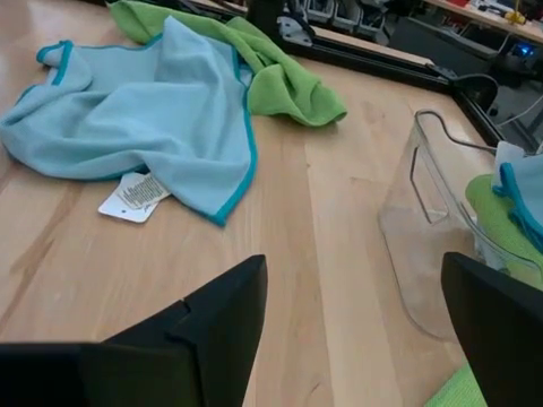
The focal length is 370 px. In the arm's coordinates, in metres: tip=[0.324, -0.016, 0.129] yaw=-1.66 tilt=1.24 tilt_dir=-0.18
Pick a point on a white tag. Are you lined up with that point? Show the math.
White tag: pixel (141, 192)
Going straight down, the gripper lands: below the picture
Error right in the picture ≈ -0.121 m
Error up in the picture ≈ 0.157 m
Picture right, in the arm's axes = (cos(yaw), sin(yaw)) = (cos(-1.66), sin(-1.66)) = (-0.089, -0.996)
Picture up, in the arm's axes = (-sin(yaw), cos(yaw)) = (0.996, -0.089)
Move = error right × picture right + error up × picture up = -0.121 × (-0.089, -0.996) + 0.157 × (0.996, -0.089) = (0.167, 0.107) m
Goal = tip + move = (0.324, -0.016) + (0.167, 0.107) = (0.491, 0.091) m
Length of the move = √(0.167² + 0.107²) = 0.198 m
Lined up (within 0.02 m)? 0.198 ≥ 0.02, so no
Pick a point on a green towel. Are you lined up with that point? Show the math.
Green towel: pixel (287, 91)
Going straight down, the gripper lands: below the picture
Error right in the picture ≈ -0.021 m
Error up in the picture ≈ 0.362 m
Picture right, in the arm's axes = (cos(yaw), sin(yaw)) = (cos(-1.66), sin(-1.66)) = (-0.089, -0.996)
Picture up, in the arm's axes = (-sin(yaw), cos(yaw)) = (0.996, -0.089)
Move = error right × picture right + error up × picture up = -0.021 × (-0.089, -0.996) + 0.362 × (0.996, -0.089) = (0.362, -0.011) m
Goal = tip + move = (0.324, -0.016) + (0.362, -0.011) = (0.686, -0.027) m
Length of the move = √(0.362² + (-0.011)²) = 0.362 m
Lined up (within 0.02 m)? 0.362 ≥ 0.02, so no
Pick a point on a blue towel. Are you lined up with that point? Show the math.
Blue towel: pixel (131, 109)
Going straight down, the gripper lands: below the picture
Error right in the picture ≈ -0.164 m
Error up in the picture ≈ 0.251 m
Picture right, in the arm's axes = (cos(yaw), sin(yaw)) = (cos(-1.66), sin(-1.66)) = (-0.089, -0.996)
Picture up, in the arm's axes = (-sin(yaw), cos(yaw)) = (0.996, -0.089)
Move = error right × picture right + error up × picture up = -0.164 × (-0.089, -0.996) + 0.251 × (0.996, -0.089) = (0.265, 0.141) m
Goal = tip + move = (0.324, -0.016) + (0.265, 0.141) = (0.589, 0.125) m
Length of the move = √(0.265² + 0.141²) = 0.300 m
Lined up (within 0.02 m)? 0.300 ≥ 0.02, so no
